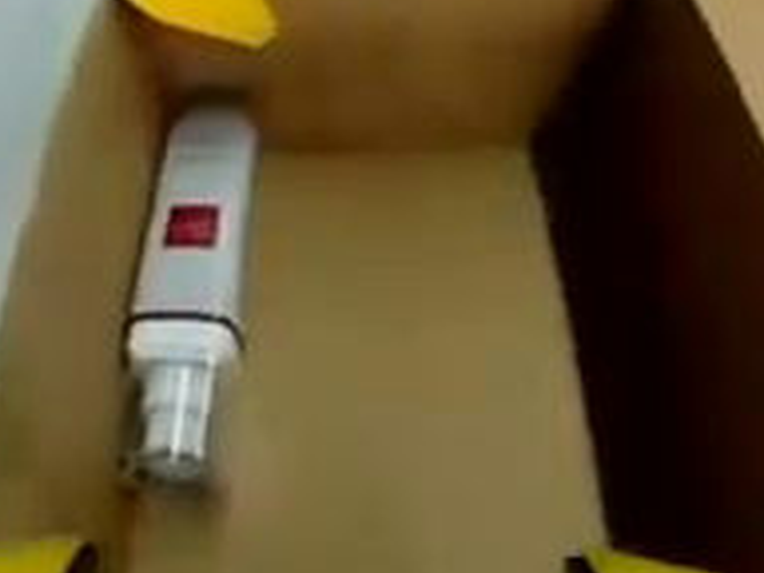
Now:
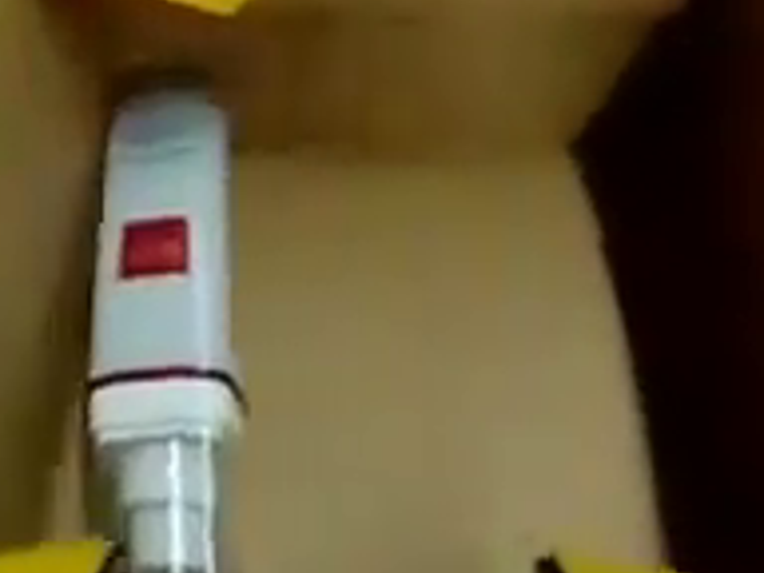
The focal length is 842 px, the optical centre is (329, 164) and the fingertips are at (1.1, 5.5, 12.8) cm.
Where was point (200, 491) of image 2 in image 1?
[200, 401]
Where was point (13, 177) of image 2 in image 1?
[102, 172]
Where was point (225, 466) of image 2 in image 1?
[222, 385]
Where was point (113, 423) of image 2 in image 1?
[144, 347]
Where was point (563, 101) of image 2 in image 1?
[516, 106]
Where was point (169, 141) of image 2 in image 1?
[212, 146]
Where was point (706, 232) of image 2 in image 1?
[618, 220]
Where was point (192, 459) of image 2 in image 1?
[198, 378]
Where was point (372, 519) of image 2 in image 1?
[350, 433]
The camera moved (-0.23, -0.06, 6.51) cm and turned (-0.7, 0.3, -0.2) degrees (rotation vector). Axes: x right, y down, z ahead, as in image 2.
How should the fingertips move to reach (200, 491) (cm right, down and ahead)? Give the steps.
Same point in image 1: (200, 401)
Lens distortion: too large to triangulate
Depth ≈ 13.9 cm
Right of the camera ≈ -2.3 cm
Down from the camera ≈ 5.8 cm
From the fingertips = (right, down, depth) − fingertips = (-2.3, 5.8, 13.9) − (1.1, 5.5, 12.8) = (-3.4, 0.3, 1.1) cm
If I closed now, would that point be between the fingertips? maybe
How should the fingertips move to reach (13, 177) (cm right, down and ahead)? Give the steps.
Same point in image 1: (102, 172)
Lens distortion: too large to triangulate
Depth ≈ 15.4 cm
Right of the camera ≈ -6.1 cm
Down from the camera ≈ 0.2 cm
From the fingertips = (right, down, depth) − fingertips = (-6.1, 0.2, 15.4) − (1.1, 5.5, 12.8) = (-7.2, -5.3, 2.6) cm
If I closed now, would that point be between the fingertips? no
